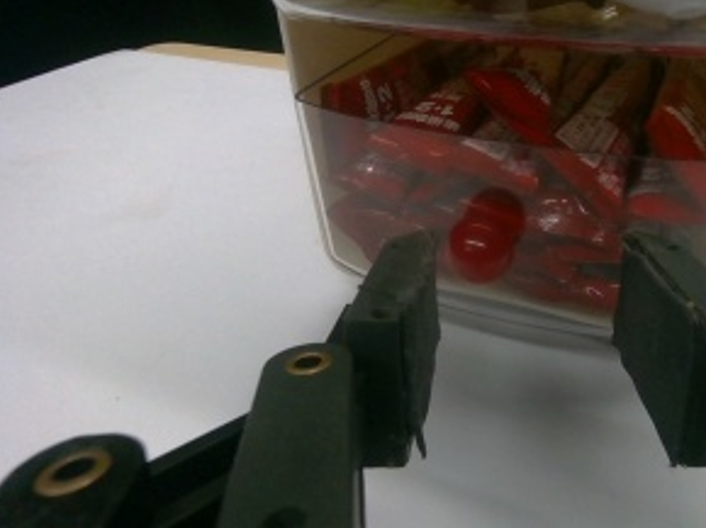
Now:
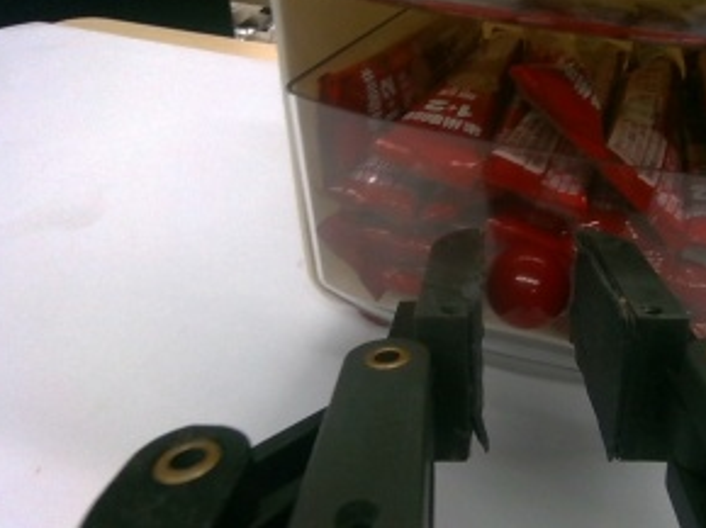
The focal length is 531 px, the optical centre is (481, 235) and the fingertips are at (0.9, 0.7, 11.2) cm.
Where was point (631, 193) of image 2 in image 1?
[573, 174]
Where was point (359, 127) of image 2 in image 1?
[358, 127]
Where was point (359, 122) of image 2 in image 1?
[357, 123]
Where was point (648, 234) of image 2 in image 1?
[591, 208]
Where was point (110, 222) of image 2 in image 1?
[176, 213]
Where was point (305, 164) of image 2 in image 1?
[314, 158]
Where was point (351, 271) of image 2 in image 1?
[356, 246]
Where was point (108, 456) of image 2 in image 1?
[171, 391]
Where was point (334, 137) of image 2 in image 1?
[337, 135]
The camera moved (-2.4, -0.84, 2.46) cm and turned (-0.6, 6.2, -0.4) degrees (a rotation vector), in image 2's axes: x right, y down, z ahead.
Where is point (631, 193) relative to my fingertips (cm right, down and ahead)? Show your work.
Same point in image 1: (573, 174)
Lens distortion: small
With the camera's turn undone = (573, 174) rotated by (0.6, -6.2, 0.4) degrees = (515, 170)
Disparity in x = 515 - 631 = -116 px
Pixels from centre = 515 - 481 = 34 px
Depth = (focal length * move right - pixels from centre * move ahead) / disparity = (531 * (-2.4) - 34 * 2.46) / (-116) = (-1274.4 - 83.64) / (-116) = -1358.04 / (-116) = 11.7 cm
Right of the camera = (x - centre x) * depth / focal length = (631 - 481) * 11.7 / 531 = 3.3 cm
Down from the camera = (y - centre y) * depth / focal length = (193 - 235) * 11.7 / 531 = -0.9 cm
Offset = (right, down, depth) - fingertips = (3.3, -0.9, 11.7) - (0.9, 0.7, 11.2) = (2.4, -1.6, 0.5) cm
Between the fingers? maybe
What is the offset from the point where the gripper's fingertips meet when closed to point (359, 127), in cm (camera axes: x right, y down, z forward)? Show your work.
Same point in image 1: (358, 127)
Lens distortion: small
With the camera's turn undone = (358, 127) rotated by (0.6, -6.2, 0.4) degrees = (296, 117)
Disparity in x = 296 - 359 = -63 px
Pixels from centre = 296 - 481 = -185 px
Depth = (focal length * move right - pixels from centre * move ahead) / disparity = (531 * (-2.4) - (-185) * 2.46) / (-63) = (-1274.4 - (-455.1)) / (-63) = -819.3 / (-63) = 13.0 cm
Right of the camera = (x - centre x) * depth / focal length = (359 - 481) * 13.0 / 531 = -3.0 cm
Down from the camera = (y - centre y) * depth / focal length = (127 - 235) * 13.0 / 531 = -2.6 cm
Offset = (right, down, depth) - fingertips = (-3.0, -2.6, 13.0) - (0.9, 0.7, 11.2) = (-3.9, -3.3, 1.8) cm
Between the fingers? no
